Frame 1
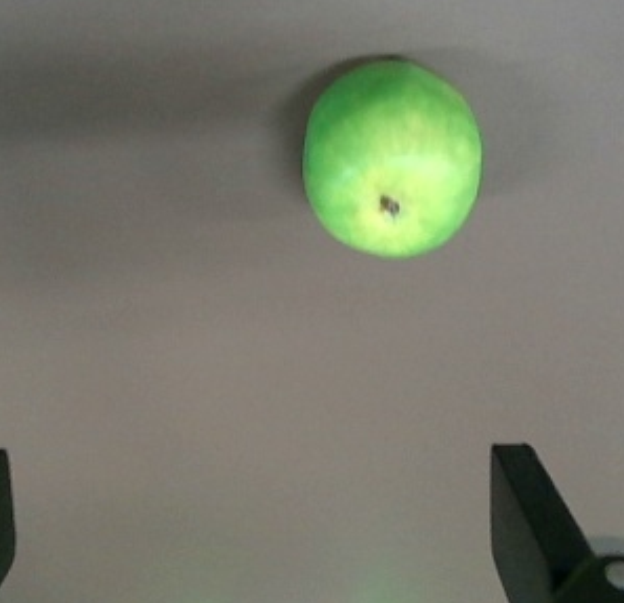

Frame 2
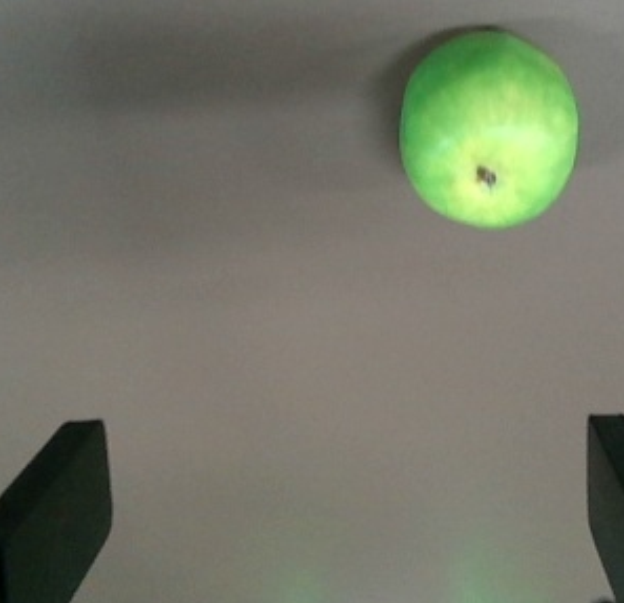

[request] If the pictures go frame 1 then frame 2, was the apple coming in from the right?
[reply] no
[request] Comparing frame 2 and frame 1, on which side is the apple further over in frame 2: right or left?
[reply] right
